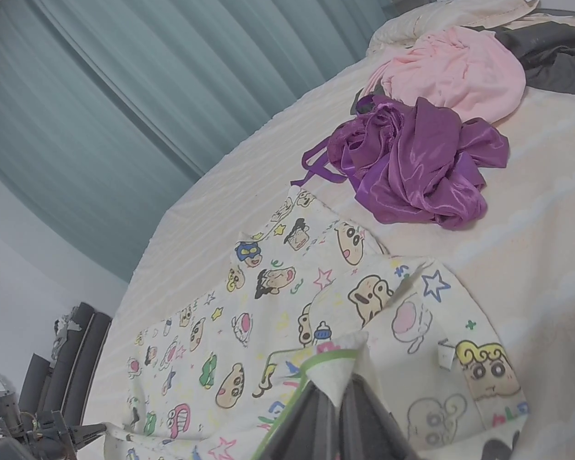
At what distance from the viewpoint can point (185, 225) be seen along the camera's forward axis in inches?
33.85

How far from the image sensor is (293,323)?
0.784 feet

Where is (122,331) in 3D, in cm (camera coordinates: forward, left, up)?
(68.0, 56.3, -31.7)

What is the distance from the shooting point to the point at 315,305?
22.3 centimetres

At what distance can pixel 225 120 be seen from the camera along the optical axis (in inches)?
56.93

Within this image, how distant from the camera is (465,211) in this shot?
0.518ft

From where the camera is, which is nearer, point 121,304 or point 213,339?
point 213,339

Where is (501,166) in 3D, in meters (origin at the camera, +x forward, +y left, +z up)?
(0.184, -0.218, 0.074)

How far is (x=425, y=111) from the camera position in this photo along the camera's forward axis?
0.752 feet

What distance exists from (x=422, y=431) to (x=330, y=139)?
0.400 m

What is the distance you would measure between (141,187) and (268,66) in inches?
48.35

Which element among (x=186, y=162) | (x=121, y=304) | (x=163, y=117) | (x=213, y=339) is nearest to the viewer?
(x=213, y=339)

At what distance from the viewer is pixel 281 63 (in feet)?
4.101

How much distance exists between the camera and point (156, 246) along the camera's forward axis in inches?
41.07

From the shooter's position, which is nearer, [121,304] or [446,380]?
[446,380]

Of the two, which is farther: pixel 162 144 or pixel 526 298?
pixel 162 144

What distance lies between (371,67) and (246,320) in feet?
2.835

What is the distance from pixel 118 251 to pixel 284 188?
227.1cm

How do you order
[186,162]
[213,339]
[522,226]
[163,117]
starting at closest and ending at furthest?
[522,226], [213,339], [163,117], [186,162]

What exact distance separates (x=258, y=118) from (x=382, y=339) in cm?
151.7

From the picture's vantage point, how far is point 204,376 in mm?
274

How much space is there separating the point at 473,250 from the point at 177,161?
1778mm

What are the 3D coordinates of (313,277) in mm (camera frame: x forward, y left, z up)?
(258, -28, -53)
